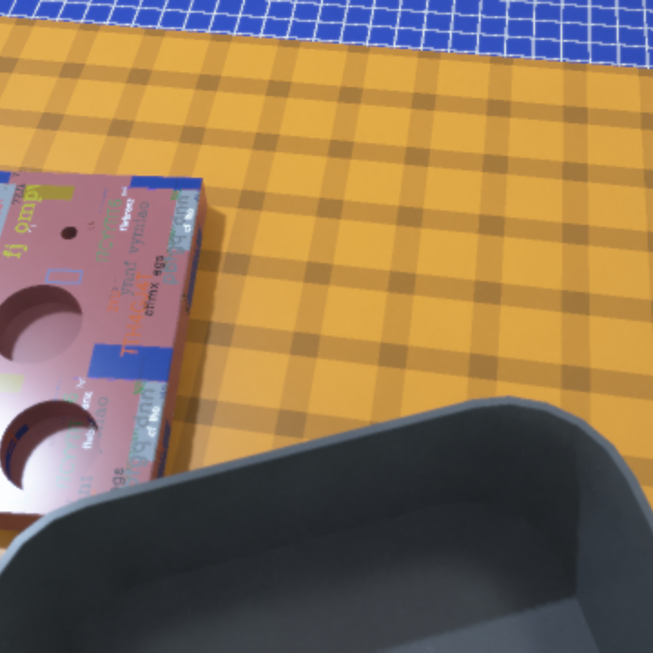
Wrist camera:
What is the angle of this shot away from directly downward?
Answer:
32 deg
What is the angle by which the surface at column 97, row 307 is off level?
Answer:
0 deg
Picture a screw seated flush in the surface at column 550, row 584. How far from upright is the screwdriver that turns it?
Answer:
0 deg
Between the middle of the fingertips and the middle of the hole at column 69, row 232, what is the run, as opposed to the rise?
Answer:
17 cm
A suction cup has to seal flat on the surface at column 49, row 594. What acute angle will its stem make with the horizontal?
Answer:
0 deg
